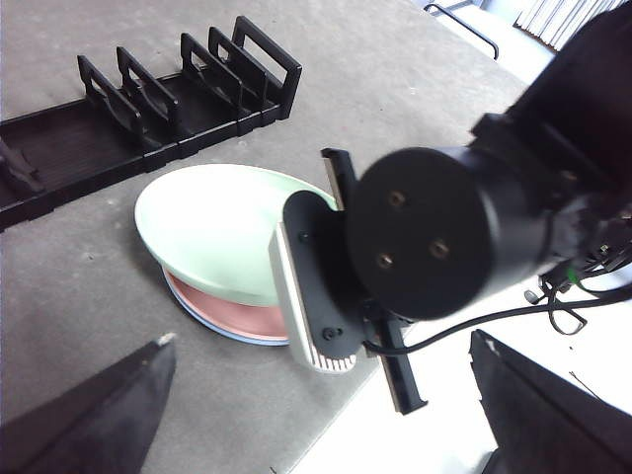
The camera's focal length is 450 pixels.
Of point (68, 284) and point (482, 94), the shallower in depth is point (68, 284).
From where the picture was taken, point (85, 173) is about 464 mm away.
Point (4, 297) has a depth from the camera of 372 mm.
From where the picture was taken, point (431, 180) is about 141 mm away.
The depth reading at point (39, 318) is 370 mm.
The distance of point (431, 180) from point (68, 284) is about 365 mm.
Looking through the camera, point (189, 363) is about 383 mm away.
